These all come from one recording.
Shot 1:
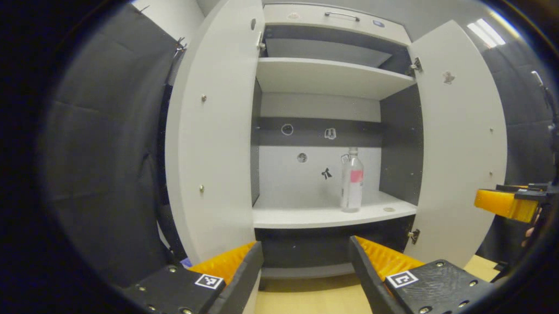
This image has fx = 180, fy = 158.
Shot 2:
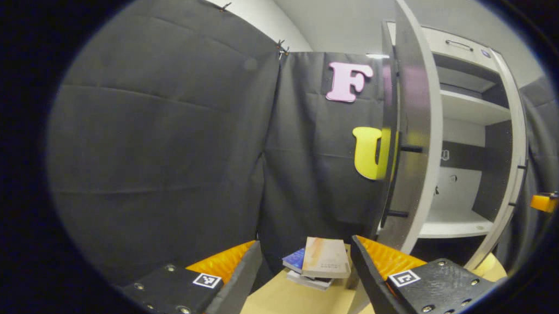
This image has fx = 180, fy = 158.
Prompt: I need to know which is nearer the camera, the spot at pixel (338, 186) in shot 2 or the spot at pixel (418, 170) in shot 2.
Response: The spot at pixel (418, 170) in shot 2

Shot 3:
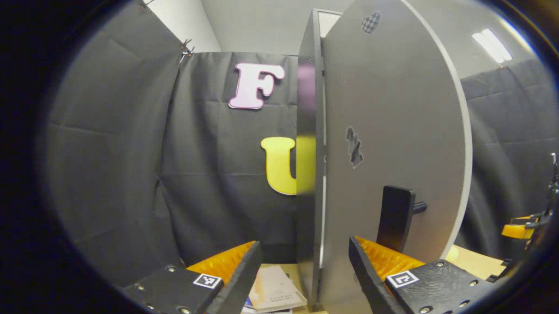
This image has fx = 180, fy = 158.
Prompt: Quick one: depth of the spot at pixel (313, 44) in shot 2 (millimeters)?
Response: 2039 millimetres

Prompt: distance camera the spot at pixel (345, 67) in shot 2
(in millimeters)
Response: 900 millimetres

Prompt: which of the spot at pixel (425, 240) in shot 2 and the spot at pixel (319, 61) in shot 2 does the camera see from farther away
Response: The spot at pixel (319, 61) in shot 2

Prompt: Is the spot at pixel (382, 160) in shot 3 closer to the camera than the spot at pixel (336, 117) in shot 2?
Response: Yep

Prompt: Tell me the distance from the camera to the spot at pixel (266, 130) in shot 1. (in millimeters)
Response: 660 millimetres

